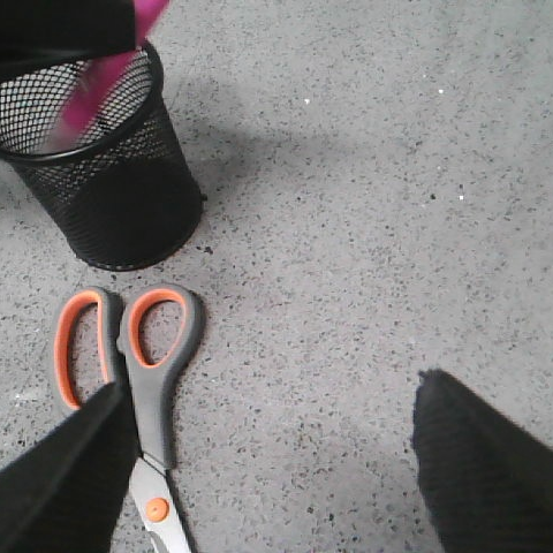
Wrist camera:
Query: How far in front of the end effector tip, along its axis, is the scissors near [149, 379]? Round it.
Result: approximately 13 cm
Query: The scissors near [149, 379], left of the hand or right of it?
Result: left
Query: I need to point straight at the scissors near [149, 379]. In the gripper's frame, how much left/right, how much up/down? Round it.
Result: left 6 cm, then down 7 cm
